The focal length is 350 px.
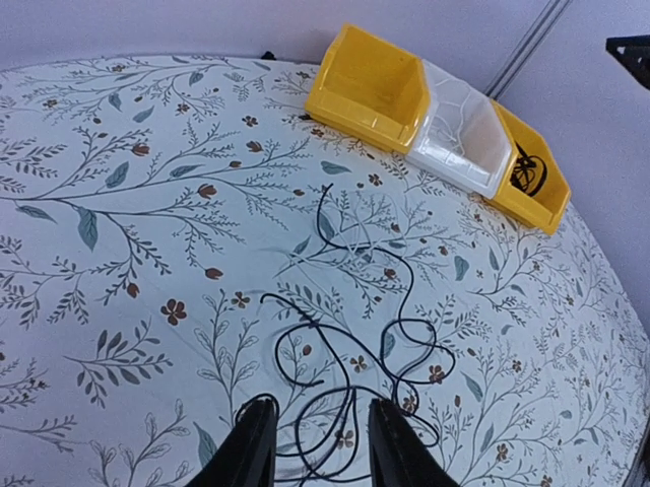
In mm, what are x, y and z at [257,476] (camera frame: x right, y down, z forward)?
(-17, 62, 75)

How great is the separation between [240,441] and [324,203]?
0.25m

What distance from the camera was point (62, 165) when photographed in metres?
0.23

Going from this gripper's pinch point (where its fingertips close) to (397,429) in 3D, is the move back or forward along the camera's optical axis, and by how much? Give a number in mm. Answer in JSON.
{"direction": "back", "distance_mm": 20}

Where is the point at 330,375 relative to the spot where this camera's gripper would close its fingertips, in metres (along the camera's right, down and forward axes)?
(0.005, 0.040, 0.125)

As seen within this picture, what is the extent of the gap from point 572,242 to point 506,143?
252 mm

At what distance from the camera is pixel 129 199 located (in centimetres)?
23.5

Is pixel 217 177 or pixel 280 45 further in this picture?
pixel 280 45

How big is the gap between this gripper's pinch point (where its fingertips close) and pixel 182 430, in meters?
0.12

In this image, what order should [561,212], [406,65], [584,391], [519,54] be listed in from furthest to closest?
[519,54]
[406,65]
[561,212]
[584,391]

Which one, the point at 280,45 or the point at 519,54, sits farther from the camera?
the point at 519,54

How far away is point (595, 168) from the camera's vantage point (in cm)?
55.5

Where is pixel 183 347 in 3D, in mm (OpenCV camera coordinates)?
(-85, 67, 194)

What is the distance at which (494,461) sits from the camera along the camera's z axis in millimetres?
217

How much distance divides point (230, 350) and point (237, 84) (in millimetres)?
299

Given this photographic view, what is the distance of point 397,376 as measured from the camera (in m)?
0.23

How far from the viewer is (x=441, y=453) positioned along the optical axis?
0.687 feet

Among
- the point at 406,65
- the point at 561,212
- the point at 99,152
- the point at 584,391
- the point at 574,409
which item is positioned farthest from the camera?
the point at 406,65

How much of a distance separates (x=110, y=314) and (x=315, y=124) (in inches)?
11.16

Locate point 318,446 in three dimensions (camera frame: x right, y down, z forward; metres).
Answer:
(-0.002, 0.129, 0.188)

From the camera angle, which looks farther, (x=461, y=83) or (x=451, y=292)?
(x=461, y=83)

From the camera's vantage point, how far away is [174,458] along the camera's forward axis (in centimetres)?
15.4

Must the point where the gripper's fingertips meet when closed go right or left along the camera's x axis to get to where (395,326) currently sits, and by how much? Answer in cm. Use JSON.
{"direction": "right", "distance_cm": 5.7}

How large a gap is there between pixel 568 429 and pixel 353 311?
0.27 meters

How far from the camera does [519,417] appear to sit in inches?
9.80

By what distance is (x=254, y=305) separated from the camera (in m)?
0.23

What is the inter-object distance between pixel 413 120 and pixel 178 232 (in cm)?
25.7
